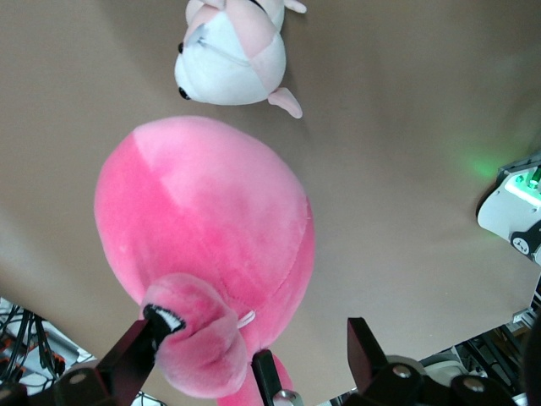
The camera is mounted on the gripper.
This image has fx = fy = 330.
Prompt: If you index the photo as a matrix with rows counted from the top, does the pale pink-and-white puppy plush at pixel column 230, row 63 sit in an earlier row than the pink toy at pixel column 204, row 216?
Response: yes

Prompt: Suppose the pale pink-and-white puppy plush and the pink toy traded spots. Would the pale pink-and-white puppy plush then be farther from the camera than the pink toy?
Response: no

